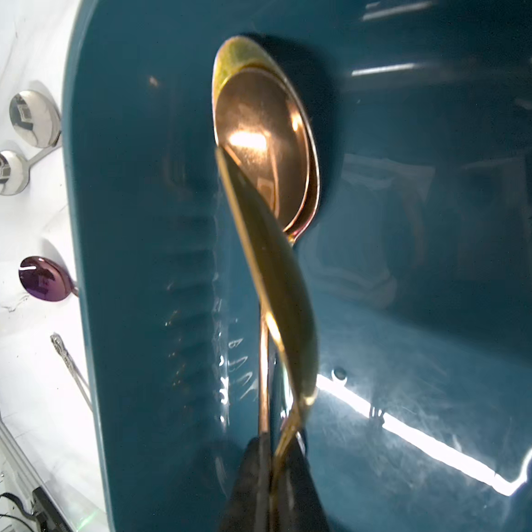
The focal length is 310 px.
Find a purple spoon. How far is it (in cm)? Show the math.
Pixel: (46, 280)
Edge pixels: (40, 299), (56, 263)
Size in the image = sqrt((56 - 40)**2 + (299 - 263)**2) = 39 px
True size ~ 3.4 cm
Distance from the camera = focal length * true size / size in the image = 310 * 3.4 / 39 = 27.0 cm
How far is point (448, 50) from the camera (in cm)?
8.5
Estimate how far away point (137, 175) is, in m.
0.12
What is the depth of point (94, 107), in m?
0.10
